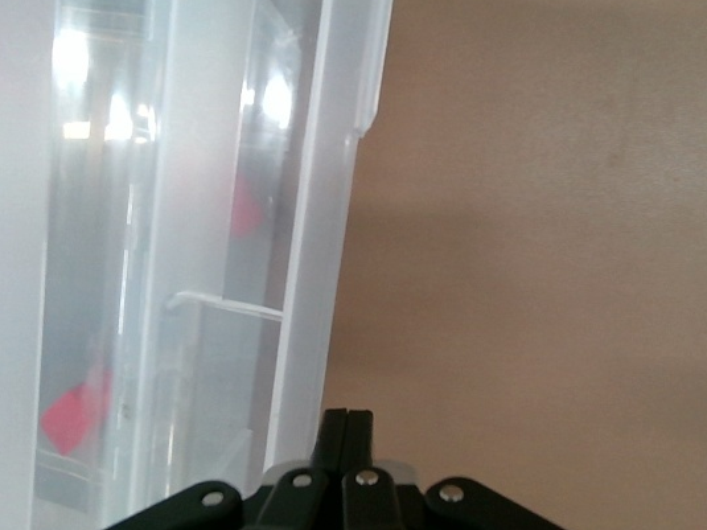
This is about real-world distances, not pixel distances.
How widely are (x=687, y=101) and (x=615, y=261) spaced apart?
9.4cm

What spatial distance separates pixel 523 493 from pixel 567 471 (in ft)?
0.102

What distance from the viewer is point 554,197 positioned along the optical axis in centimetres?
28.3

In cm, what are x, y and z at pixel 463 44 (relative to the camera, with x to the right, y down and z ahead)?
(6.2, -12.4, 28.0)

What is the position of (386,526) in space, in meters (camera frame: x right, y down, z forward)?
(0.006, 0.048, 0.094)

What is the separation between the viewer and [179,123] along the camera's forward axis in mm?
224

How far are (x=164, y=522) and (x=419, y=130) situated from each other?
0.240 metres

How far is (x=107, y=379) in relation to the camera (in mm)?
240

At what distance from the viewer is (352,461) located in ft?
0.425

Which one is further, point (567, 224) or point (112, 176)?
point (567, 224)

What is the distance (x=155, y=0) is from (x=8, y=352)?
0.159 m

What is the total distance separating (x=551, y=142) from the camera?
0.279m

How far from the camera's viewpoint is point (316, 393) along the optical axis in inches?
6.86

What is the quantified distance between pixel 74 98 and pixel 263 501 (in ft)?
0.630

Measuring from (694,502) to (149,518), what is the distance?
31.5 cm

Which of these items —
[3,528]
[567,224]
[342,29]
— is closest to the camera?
[342,29]

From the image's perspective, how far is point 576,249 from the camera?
0.285 meters

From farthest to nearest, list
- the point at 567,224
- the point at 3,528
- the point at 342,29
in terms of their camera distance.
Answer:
the point at 567,224 > the point at 3,528 > the point at 342,29

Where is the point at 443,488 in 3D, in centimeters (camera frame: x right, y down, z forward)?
(2.0, 4.9, 11.2)

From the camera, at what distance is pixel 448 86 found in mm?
285

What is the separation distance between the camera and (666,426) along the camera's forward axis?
287 mm

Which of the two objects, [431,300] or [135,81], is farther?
[431,300]

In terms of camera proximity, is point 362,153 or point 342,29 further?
point 362,153
